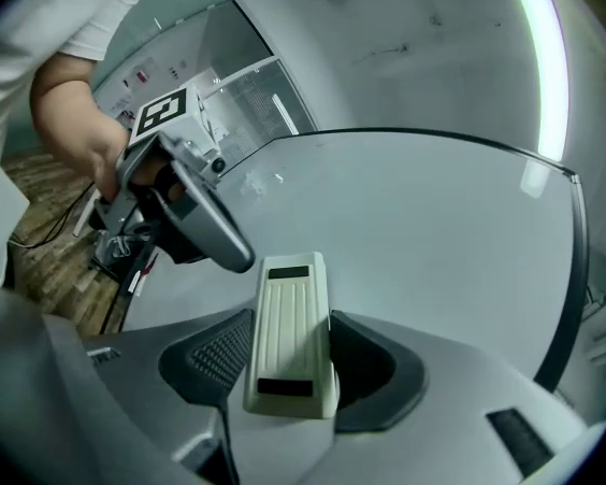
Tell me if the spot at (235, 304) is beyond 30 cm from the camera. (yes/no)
No.

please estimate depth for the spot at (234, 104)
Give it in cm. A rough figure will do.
About 121 cm.

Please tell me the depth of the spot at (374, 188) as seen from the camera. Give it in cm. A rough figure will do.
About 20 cm.

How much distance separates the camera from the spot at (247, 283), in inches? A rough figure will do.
About 8 in.

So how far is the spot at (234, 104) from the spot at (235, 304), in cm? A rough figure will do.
About 184 cm.

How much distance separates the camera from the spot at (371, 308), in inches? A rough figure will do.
About 5 in.

